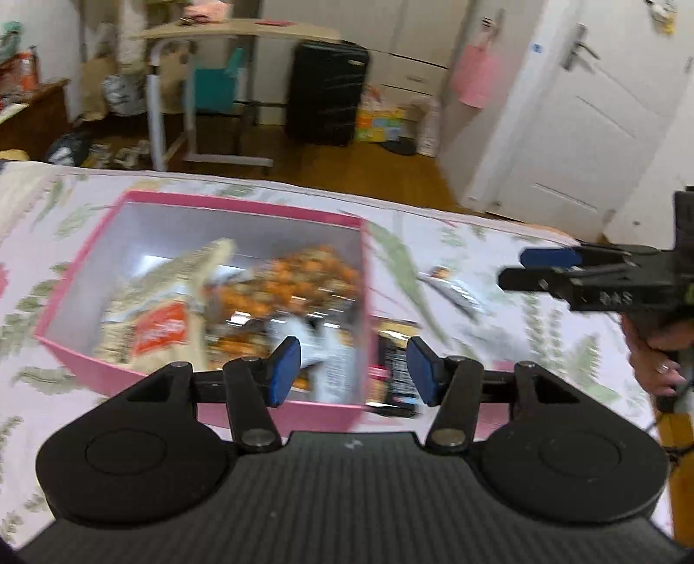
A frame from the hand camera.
Query: Order pixel (381, 218) and pixel (448, 292) by distance to the camera: which is closest?
Result: Pixel (448, 292).
Query: Order pixel (94, 198) and pixel (557, 60) by distance to the camera: which is closest?
Result: Pixel (94, 198).
Query: Order pixel (345, 284) and pixel (213, 53) by distance to the camera: which is closest?
Result: Pixel (345, 284).
Query: What's the distance from my viewpoint to pixel (315, 129)? [mm]
Result: 1497 millimeters.
Query: Give the 3D distance separating pixel (381, 218) and pixel (448, 292). [mm]
Result: 176 millimeters.
Query: How far is pixel (213, 53) from pixel (557, 60)? [mm]
Result: 1624 millimeters.
